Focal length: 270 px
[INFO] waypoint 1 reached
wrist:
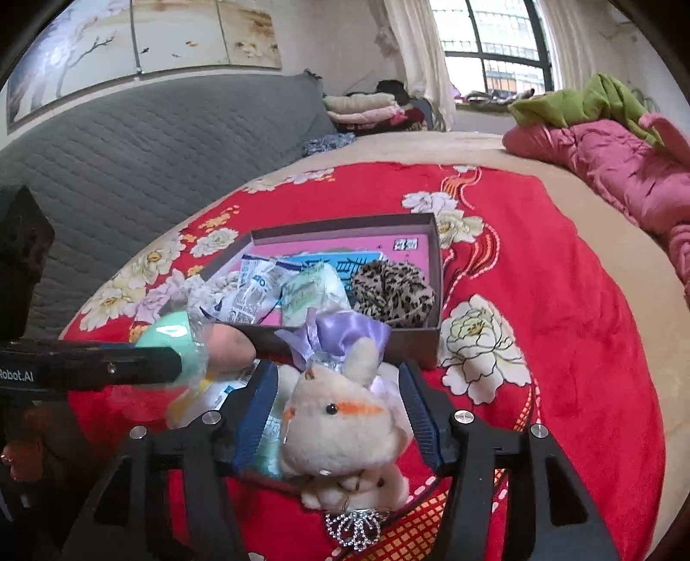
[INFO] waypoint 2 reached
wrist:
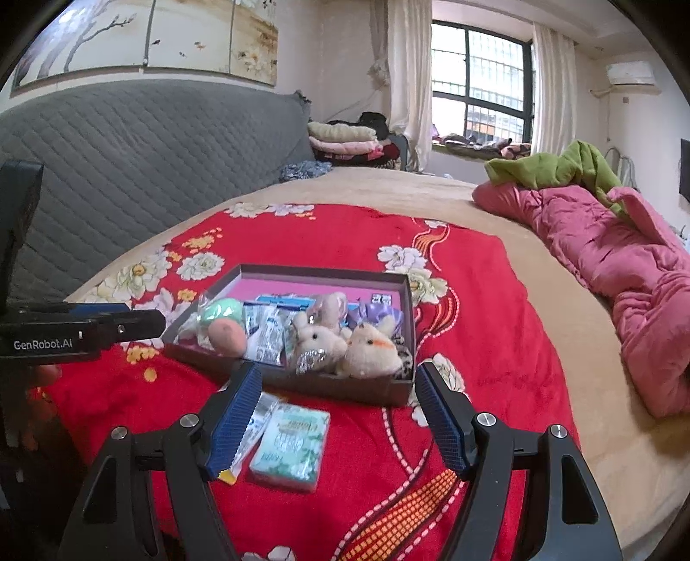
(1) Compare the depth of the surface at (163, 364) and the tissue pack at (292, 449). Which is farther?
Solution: The surface at (163, 364), it's more distant.
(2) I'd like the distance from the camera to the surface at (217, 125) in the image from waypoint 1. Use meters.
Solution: Around 0.802m.
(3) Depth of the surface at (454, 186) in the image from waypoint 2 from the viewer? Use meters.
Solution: Looks like 1.319m.
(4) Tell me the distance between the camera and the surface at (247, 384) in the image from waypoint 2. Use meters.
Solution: Looks like 0.099m.
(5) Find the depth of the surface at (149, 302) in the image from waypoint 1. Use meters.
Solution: 0.326m from the camera.
